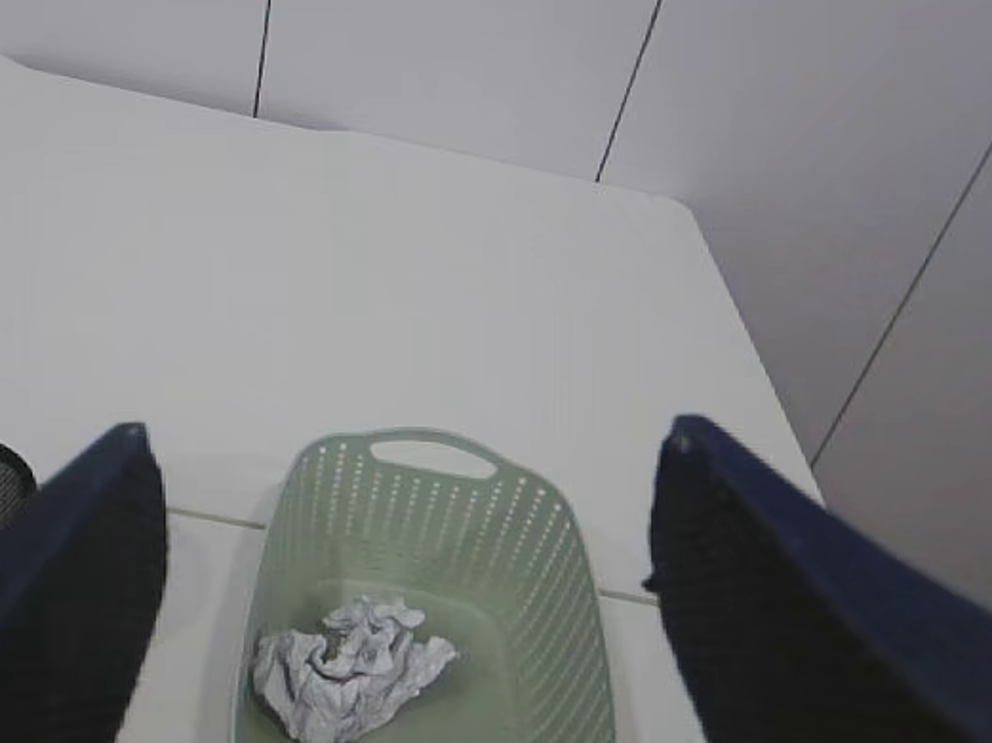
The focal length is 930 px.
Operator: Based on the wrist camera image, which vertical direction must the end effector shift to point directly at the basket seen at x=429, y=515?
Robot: down
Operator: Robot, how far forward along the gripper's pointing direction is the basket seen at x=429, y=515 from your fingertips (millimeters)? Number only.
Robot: 307
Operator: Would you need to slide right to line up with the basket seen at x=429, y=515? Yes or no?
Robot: yes
